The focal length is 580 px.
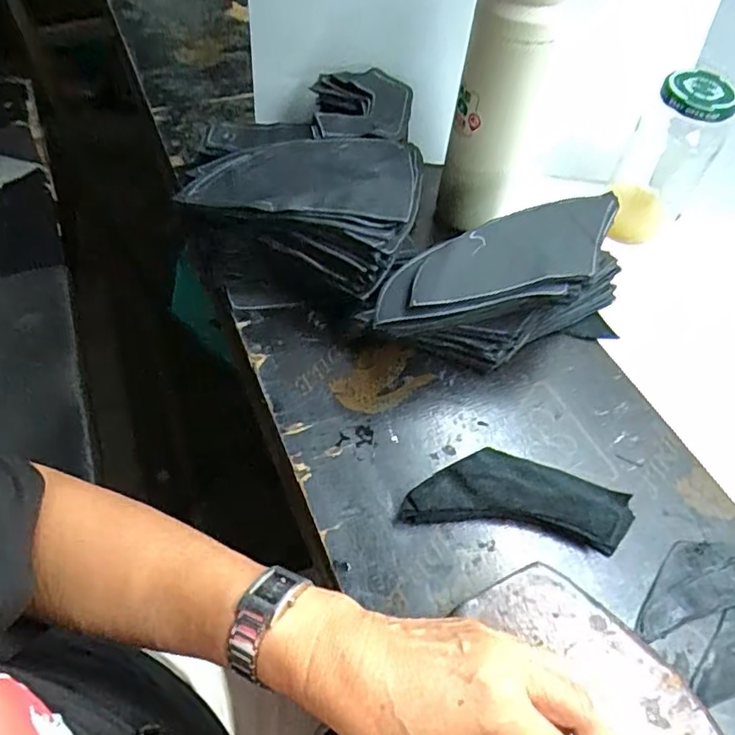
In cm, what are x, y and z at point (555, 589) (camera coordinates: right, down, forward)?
(11.2, 13.2, 34.5)

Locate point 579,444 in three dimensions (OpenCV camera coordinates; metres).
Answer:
(0.155, 0.056, 0.423)

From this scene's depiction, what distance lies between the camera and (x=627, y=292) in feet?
1.66

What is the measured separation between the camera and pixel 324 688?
0.27 metres

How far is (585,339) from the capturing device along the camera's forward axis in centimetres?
47.2

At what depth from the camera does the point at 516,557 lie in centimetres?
37.5

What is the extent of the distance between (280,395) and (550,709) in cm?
25.8

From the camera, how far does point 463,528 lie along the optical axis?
1.257 feet

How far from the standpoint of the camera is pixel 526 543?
0.38 metres

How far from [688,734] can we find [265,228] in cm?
41.5

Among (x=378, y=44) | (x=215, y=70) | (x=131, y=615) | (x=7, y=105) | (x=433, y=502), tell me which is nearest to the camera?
(x=131, y=615)

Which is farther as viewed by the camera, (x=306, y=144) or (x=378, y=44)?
(x=378, y=44)

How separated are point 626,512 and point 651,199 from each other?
0.29 metres

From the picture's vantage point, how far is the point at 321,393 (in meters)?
0.43

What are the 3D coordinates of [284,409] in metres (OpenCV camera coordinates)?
(-0.060, 0.030, 0.422)

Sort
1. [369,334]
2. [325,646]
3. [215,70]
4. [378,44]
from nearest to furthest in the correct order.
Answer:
1. [325,646]
2. [369,334]
3. [378,44]
4. [215,70]

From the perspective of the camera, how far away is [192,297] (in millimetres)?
834

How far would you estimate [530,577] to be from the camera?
0.35 metres

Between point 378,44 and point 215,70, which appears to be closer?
point 378,44

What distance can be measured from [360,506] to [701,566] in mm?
224

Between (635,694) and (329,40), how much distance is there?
1.635ft

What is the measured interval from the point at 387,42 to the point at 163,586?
1.629 feet

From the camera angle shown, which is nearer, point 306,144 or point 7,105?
point 306,144
